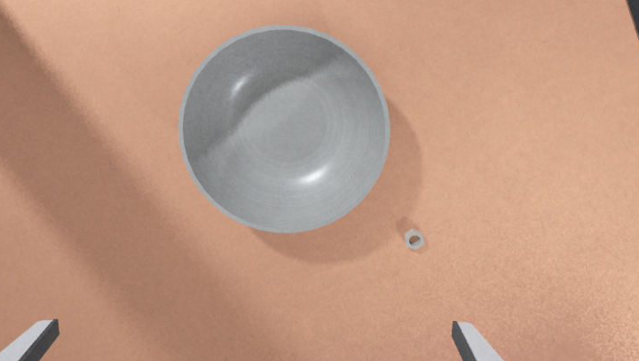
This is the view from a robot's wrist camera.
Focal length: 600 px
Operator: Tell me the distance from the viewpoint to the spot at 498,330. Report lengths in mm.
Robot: 472 mm.
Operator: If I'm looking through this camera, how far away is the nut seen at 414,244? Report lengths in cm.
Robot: 44.8 cm.
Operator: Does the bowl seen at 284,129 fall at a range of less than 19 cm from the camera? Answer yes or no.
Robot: No.
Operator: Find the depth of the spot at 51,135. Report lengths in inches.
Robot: 16.9 in.
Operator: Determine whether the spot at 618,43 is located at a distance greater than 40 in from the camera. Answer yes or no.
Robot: No.
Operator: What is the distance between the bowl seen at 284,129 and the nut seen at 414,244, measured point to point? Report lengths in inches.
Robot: 5.1 in.
